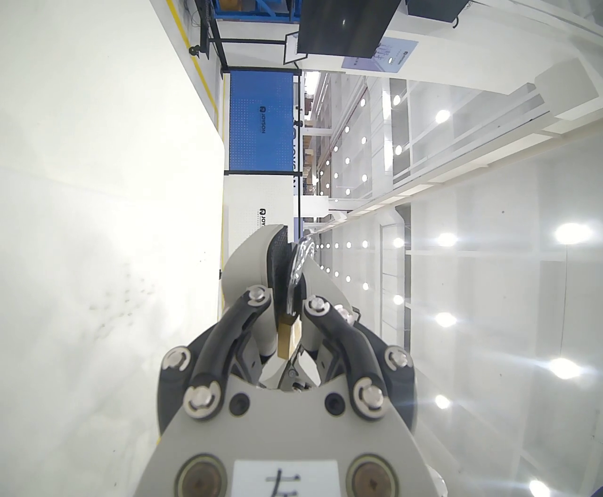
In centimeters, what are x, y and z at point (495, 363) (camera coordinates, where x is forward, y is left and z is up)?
(341.1, -328.3, -186.7)

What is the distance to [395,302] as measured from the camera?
5652mm

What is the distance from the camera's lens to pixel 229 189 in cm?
307.4

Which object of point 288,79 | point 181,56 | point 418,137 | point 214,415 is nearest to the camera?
point 214,415

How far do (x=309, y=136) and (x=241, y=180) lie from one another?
4.63 metres

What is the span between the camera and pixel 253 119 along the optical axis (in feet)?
9.86

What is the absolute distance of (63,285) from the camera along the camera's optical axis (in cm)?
16.1

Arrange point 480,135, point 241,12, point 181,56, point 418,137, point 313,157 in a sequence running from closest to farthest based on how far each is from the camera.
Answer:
point 181,56 → point 241,12 → point 480,135 → point 418,137 → point 313,157

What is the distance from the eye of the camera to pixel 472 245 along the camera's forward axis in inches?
153.73

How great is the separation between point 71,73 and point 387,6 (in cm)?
248.0

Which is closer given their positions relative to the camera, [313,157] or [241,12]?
[241,12]

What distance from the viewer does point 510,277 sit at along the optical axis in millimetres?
3324

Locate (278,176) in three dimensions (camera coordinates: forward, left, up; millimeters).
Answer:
(3077, 195, 988)

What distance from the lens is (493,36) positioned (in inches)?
92.72

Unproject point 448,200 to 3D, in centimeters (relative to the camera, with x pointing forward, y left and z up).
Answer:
(438.1, -309.1, 95.0)

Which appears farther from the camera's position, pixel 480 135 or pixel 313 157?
pixel 313 157

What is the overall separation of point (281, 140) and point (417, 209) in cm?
368.4

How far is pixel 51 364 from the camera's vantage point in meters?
0.15

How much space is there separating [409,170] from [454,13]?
2.95 metres

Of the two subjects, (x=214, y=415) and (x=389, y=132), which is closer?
(x=214, y=415)

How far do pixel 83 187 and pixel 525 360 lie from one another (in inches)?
194.31

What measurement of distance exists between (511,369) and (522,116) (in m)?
3.73

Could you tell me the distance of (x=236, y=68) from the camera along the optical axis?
2932mm
